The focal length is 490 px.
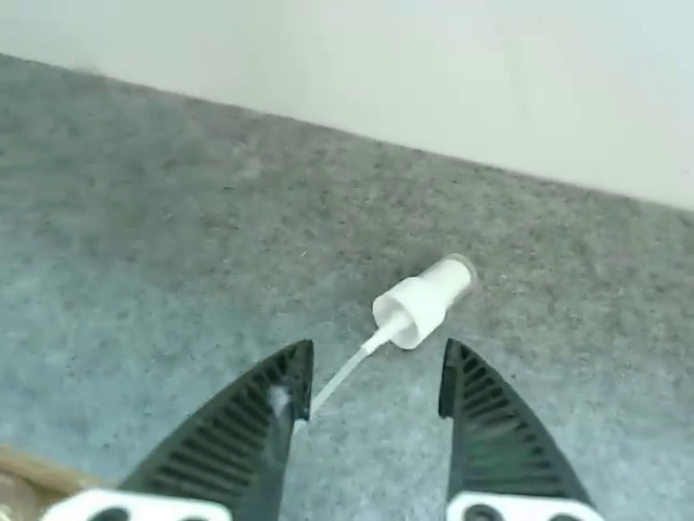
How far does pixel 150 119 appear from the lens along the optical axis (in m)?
0.23

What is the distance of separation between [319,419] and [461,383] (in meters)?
0.08

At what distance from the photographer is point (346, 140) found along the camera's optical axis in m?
0.24

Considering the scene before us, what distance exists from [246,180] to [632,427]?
186mm

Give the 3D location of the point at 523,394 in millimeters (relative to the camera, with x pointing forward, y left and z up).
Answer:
(185, -62, -50)

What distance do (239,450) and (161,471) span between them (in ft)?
0.04

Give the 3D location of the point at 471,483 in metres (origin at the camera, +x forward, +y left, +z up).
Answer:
(0.082, -0.019, -0.037)

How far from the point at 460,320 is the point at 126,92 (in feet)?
0.64

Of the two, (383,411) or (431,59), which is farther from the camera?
(431,59)

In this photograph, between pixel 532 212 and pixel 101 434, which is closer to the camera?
pixel 101 434

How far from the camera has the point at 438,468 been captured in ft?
0.55

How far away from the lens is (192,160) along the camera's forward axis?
0.739 ft

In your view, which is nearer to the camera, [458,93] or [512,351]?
[512,351]

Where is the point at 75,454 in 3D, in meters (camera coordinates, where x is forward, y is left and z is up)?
(0.160, 0.093, -0.063)

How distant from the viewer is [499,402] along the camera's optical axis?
0.10 m

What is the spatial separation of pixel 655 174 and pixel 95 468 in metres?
0.26

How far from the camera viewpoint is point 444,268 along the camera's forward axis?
0.633ft

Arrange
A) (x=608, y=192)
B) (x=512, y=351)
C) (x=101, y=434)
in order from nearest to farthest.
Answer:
(x=101, y=434) → (x=512, y=351) → (x=608, y=192)

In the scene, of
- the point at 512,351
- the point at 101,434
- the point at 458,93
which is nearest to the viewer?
the point at 101,434

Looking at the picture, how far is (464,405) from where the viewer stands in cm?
10.1

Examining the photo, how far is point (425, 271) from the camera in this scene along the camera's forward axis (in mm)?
192

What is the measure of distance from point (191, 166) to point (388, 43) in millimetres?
102

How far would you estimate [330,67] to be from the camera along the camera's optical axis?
218 mm
